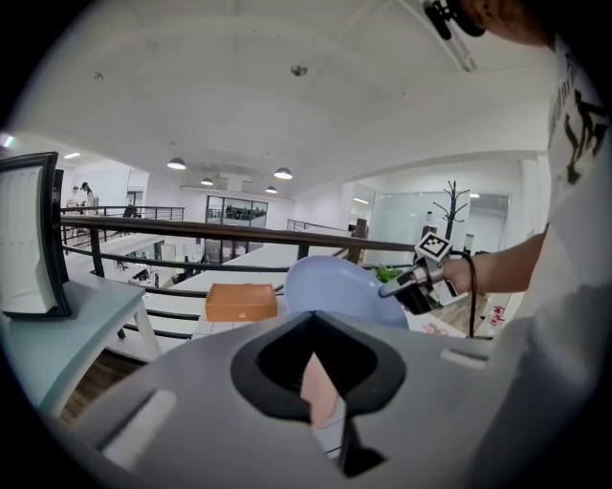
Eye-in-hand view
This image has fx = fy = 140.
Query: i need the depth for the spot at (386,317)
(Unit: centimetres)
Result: From where the picture was taken, the spot at (386,317) is about 28.8 cm away.
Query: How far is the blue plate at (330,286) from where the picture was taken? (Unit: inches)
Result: The distance between the lens and the blue plate at (330,286) is 11.4 in.
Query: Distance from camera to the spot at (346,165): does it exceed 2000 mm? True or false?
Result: true
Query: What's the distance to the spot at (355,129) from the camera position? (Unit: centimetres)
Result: Along the camera's viewing axis, the spot at (355,129) is 263.7 cm out.
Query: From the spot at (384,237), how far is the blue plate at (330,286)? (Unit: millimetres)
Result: The distance from the spot at (384,237) to the blue plate at (330,286) is 4593 mm.
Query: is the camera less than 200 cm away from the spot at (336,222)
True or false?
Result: false
